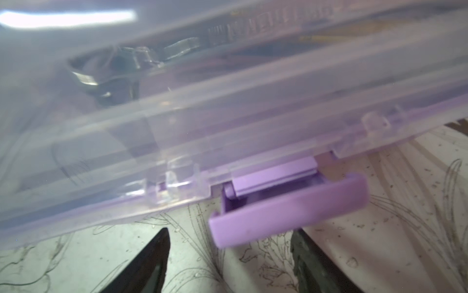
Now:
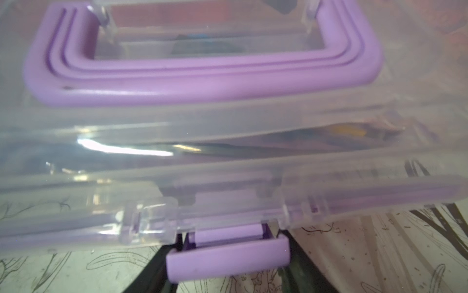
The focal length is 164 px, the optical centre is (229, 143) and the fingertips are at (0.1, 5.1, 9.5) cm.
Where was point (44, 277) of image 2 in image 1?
[58, 247]
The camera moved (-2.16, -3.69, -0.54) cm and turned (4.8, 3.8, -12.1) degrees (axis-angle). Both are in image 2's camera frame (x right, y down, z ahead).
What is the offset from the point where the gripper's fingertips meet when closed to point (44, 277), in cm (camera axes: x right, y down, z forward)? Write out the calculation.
Same point in image 1: (58, 247)
Lens distortion: small
Corrected for the turn = (58, 247) rotated by (-4.8, -3.8, 12.1) degrees = (1, 231)
Disparity in y = 231 − 277 = -46 px
Pixels from centre = 231 − 143 = 88 px
Depth = (focal length × move down − pixels from centre × move ahead) ÷ disparity = (164 × (-3.69) − 88 × (-0.54)) ÷ (-46) = (-605.16 − (-47.52)) ÷ (-46) = -557.64 ÷ (-46) = 12.1 cm
Right of the camera ≈ -13.6 cm
Down from the camera ≈ 9.2 cm
From the fingertips = (right, down, depth) − fingertips = (-13.6, 9.2, 12.1) − (0.1, 5.1, 9.5) = (-13.7, 4.1, 2.6) cm
Between the fingers? no
